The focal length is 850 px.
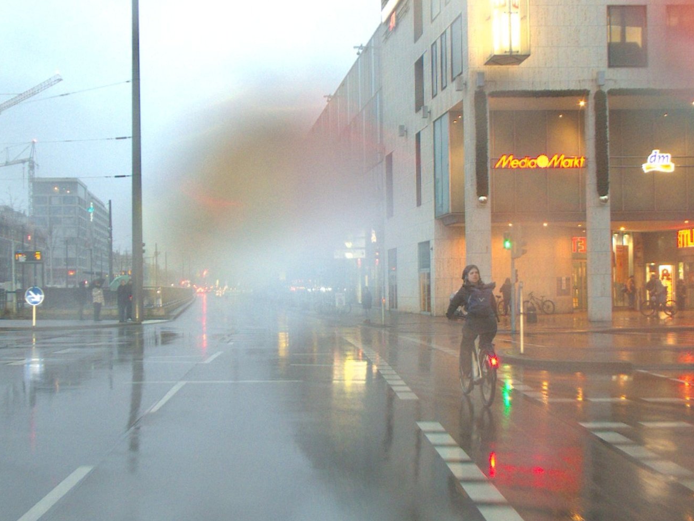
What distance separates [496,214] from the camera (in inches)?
1574

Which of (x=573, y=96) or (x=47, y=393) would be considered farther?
(x=573, y=96)

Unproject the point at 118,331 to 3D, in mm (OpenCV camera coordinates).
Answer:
(-8037, 2362, 29558)

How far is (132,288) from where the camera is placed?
3708cm

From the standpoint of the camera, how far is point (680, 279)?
143 feet

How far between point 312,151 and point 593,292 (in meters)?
17.7

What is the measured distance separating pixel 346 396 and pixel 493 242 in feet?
48.4

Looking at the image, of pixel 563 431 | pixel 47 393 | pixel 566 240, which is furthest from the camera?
pixel 566 240

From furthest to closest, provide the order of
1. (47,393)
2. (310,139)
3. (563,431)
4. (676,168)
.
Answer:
(310,139) > (676,168) > (47,393) > (563,431)

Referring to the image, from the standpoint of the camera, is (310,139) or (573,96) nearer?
(573,96)

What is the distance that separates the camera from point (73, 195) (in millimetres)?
29059

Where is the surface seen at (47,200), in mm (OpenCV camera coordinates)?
(-10242, -1965, 28750)

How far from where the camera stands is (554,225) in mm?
43138

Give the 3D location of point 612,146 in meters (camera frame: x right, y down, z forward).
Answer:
(11.08, -4.53, 36.66)

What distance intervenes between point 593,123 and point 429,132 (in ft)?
29.0

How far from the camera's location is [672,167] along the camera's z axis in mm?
37334

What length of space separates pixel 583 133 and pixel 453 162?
6.14 m

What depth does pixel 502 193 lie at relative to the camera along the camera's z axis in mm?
39902

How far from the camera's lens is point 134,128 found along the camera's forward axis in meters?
35.4

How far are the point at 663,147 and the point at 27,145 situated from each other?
2830 cm

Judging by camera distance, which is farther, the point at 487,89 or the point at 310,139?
the point at 310,139

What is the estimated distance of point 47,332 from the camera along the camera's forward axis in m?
28.9

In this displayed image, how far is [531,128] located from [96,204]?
20.7 metres
